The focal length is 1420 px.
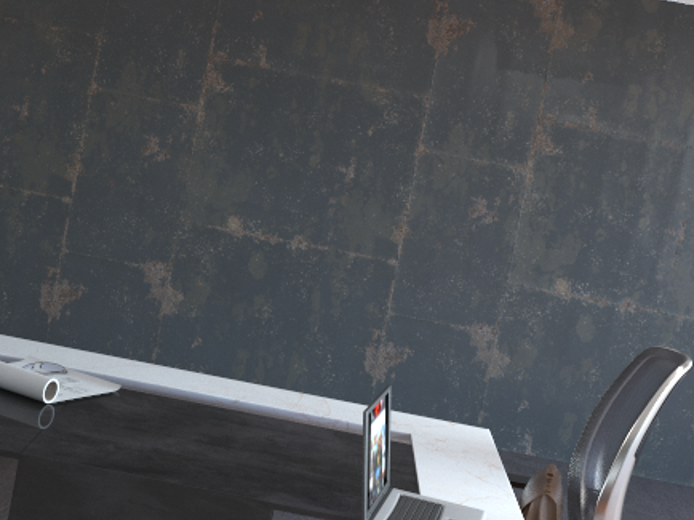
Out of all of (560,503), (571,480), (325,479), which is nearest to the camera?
(325,479)

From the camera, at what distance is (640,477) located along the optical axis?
779cm

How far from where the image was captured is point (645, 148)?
7604 millimetres

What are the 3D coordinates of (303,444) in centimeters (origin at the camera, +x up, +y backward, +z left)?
(-51, -405, 12)

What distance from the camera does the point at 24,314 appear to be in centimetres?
774

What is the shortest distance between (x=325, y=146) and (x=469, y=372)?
56.9 inches

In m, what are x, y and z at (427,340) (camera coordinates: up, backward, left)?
(-0.43, -7.73, -0.44)

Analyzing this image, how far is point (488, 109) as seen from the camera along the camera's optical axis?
7.59m

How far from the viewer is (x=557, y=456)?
780 centimetres

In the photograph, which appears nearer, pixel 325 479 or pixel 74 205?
pixel 325 479

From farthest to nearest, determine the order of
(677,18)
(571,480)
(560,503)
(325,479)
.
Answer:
(677,18) → (571,480) → (560,503) → (325,479)

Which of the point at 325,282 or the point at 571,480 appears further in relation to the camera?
the point at 325,282

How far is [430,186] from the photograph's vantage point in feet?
25.1

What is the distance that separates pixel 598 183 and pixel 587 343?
2.83 feet

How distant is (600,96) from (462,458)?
3784 mm

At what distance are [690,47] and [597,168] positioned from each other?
0.81m

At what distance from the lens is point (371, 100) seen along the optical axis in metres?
7.59

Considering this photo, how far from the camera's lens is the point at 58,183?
7650mm

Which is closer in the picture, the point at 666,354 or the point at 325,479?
the point at 325,479

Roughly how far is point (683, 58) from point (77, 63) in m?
3.25

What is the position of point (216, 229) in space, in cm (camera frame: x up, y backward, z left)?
(17, -767, 71)

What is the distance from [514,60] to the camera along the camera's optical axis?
297 inches

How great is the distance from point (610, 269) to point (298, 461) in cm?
416
